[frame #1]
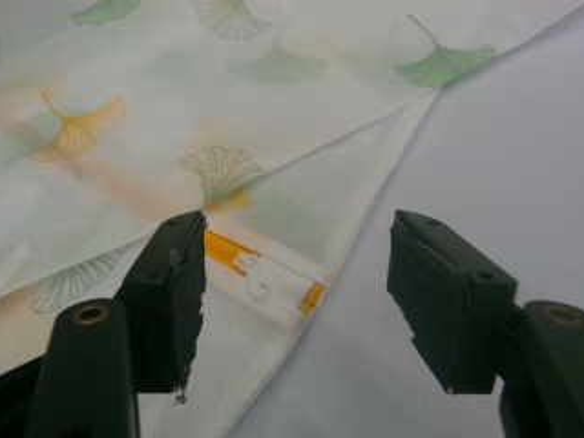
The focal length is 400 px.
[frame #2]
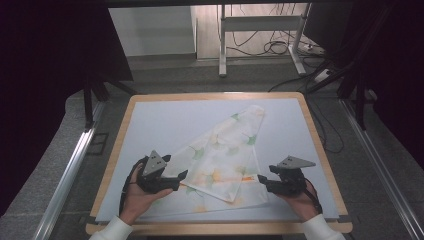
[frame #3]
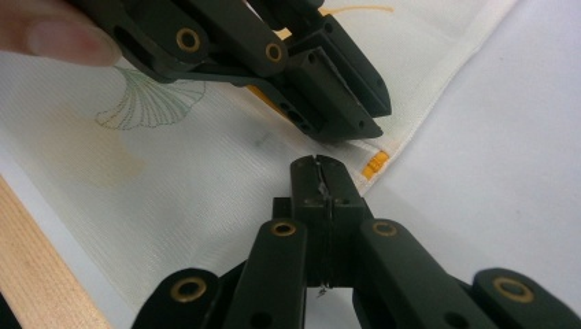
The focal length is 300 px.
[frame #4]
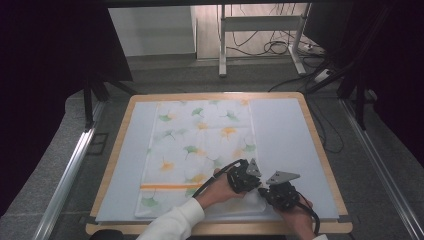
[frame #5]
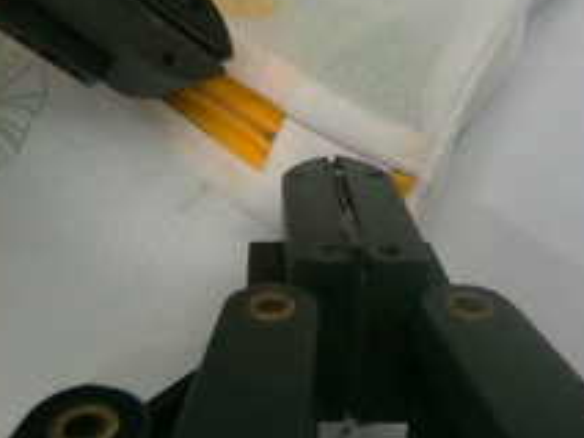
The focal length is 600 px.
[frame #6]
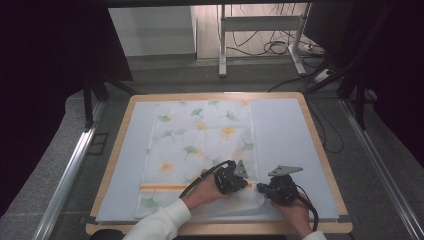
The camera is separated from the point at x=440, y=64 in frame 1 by 227 mm.
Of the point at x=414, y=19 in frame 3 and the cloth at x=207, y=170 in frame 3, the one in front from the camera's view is the cloth at x=207, y=170 in frame 3.
